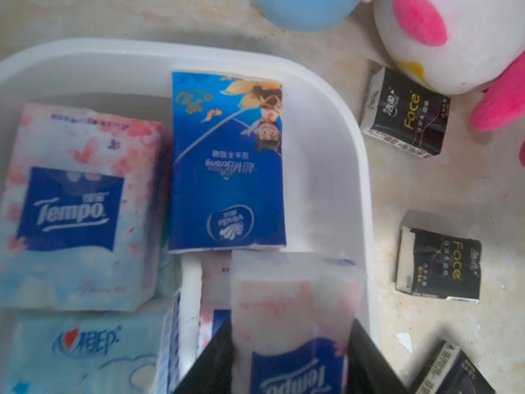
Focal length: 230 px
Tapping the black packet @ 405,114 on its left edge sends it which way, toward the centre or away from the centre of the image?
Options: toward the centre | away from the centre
away from the centre
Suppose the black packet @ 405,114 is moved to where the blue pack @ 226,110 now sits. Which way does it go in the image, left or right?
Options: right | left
left
